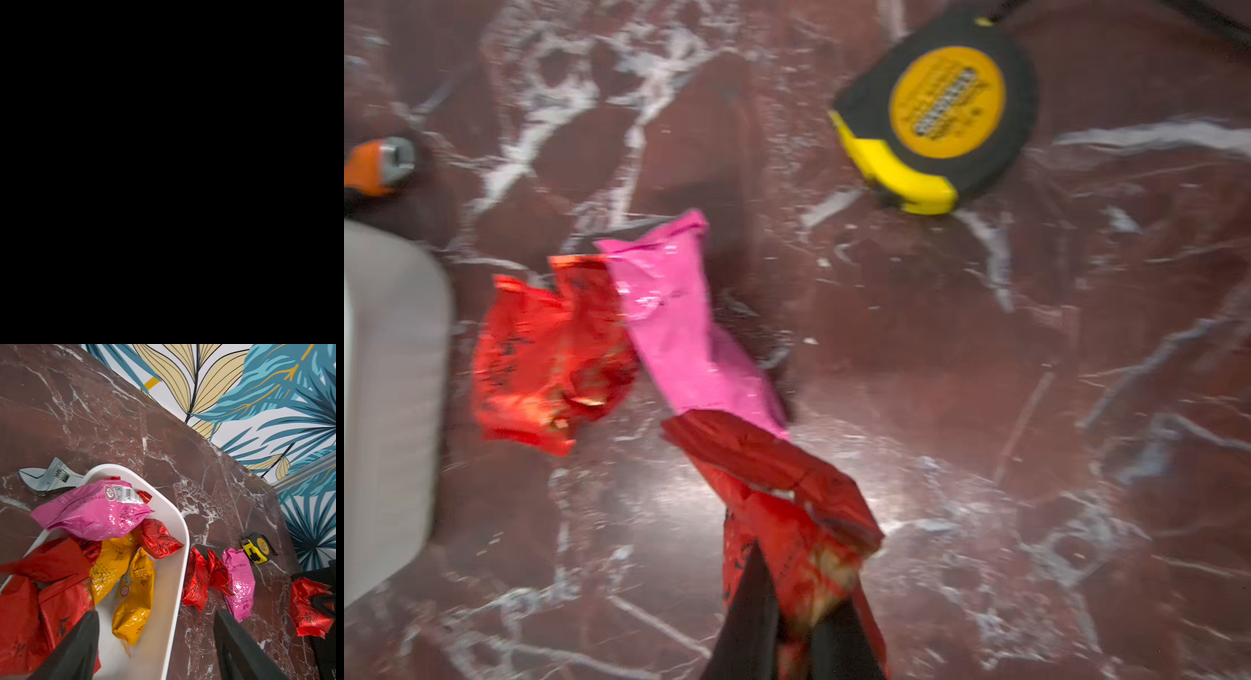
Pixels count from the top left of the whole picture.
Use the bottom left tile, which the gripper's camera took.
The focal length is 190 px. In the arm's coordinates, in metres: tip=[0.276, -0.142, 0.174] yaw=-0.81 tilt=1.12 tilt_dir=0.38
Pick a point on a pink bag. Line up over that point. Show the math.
Pink bag: pixel (91, 515)
Where the gripper would land: (66, 623)
Gap right in the picture ≈ -0.024 m (measured in the arm's xy plane; from this camera angle, the point appears right of the landing spot)
Gap up in the picture ≈ 0.072 m
Picture right, in the arm's axes = (cos(yaw), sin(yaw)) = (cos(-0.81), sin(-0.81)) = (0.689, -0.724)
Picture up, in the arm's axes = (-sin(yaw), cos(yaw)) = (0.724, 0.689)
Move = gap right × picture right + gap up × picture up = -0.024 × (0.689, -0.724) + 0.072 × (0.724, 0.689) = (0.036, 0.067) m
Goal = tip + move = (0.276, -0.142) + (0.036, 0.067) = (0.312, -0.075) m
Distance to move = √(0.036² + 0.067²) = 0.076 m
Already lined up (within 0.02 m)? 0.076 ≥ 0.02, so no
